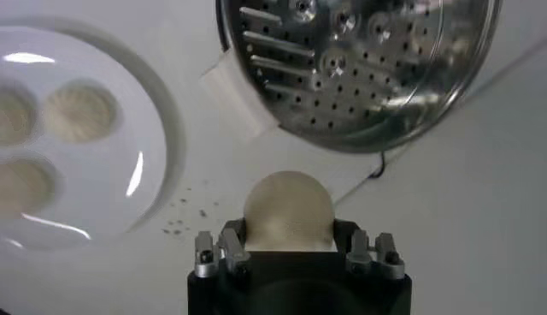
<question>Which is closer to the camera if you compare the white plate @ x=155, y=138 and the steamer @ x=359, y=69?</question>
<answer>Of the white plate @ x=155, y=138 and the steamer @ x=359, y=69, the one in front from the camera's view is the steamer.</answer>
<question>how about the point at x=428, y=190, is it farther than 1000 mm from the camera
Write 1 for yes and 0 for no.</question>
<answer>0</answer>
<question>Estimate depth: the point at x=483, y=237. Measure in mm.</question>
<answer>From the lens, the point at x=483, y=237 is about 681 mm away.</answer>
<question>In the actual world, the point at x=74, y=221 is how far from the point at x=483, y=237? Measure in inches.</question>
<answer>Between the point at x=74, y=221 and the point at x=483, y=237, the distance is 33.8 in.</answer>
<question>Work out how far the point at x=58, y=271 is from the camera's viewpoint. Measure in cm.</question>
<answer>The camera sees the point at x=58, y=271 at a depth of 45.7 cm.</answer>
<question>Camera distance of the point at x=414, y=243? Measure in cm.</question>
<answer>The distance from the camera to the point at x=414, y=243 is 63.1 cm.</answer>
